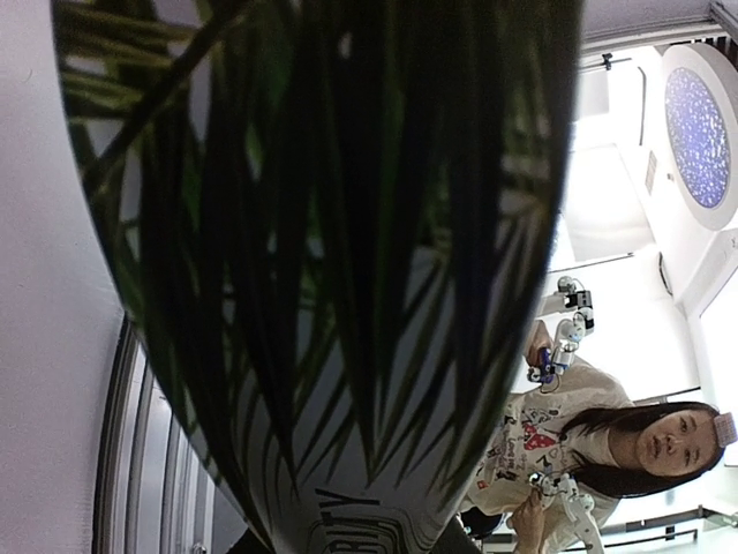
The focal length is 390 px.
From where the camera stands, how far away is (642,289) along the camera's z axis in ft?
12.825

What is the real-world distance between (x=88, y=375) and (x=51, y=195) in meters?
0.122

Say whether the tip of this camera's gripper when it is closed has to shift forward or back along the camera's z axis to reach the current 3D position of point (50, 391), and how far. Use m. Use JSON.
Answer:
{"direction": "forward", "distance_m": 0.088}

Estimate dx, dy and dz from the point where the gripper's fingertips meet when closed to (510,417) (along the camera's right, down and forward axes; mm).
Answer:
(372, 311, 780)

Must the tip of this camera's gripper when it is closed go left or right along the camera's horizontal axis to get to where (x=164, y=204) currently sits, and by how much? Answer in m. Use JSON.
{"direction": "left", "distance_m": 0.027}

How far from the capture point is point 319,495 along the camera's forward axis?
6.3 cm

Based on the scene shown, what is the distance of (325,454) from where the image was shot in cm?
6.0

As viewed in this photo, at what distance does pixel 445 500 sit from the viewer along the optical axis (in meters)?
0.064

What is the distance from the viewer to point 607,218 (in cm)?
453.5

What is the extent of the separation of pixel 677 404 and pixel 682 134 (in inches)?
118.93

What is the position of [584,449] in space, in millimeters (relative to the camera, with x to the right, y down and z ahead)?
(536, 428, 765)

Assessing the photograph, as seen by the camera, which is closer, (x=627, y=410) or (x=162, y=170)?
(x=162, y=170)

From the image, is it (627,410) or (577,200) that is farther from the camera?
(577,200)

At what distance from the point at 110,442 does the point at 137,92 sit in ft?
0.825

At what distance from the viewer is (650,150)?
351.0cm

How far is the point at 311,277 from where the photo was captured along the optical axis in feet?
0.174

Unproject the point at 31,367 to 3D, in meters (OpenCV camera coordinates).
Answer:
(-0.197, 0.059, 0.174)

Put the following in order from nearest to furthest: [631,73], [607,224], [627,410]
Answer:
1. [627,410]
2. [631,73]
3. [607,224]

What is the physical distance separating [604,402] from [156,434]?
0.972 meters

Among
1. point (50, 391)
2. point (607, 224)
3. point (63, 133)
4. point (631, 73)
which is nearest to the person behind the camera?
point (50, 391)

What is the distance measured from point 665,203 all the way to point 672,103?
4.768 ft

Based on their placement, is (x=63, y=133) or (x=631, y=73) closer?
(x=63, y=133)

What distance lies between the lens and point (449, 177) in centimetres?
4.8

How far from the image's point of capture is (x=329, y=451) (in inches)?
2.37

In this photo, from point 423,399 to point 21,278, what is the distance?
248 millimetres

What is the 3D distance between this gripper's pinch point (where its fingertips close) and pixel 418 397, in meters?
0.049

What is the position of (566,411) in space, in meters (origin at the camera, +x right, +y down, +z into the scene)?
(0.508, 0.346, 0.829)
